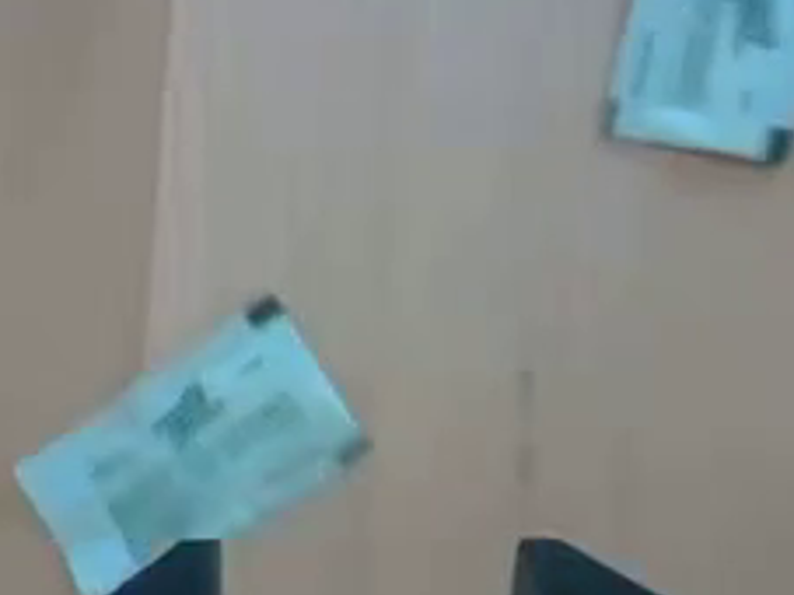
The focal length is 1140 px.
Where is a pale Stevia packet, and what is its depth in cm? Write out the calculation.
Position in the image: (229, 435)
Edges: (60, 545), (324, 373)
Size in the image = sqrt((324 - 60)^2 + (545 - 373)^2) = 315 px
Actual size: about 6.1 cm
Depth = focal length * actual size / size in the image = 1140 * 6.1 / 315 = 22.1 cm
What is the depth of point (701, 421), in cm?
21.1
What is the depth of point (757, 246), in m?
0.21
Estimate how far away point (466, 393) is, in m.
0.22
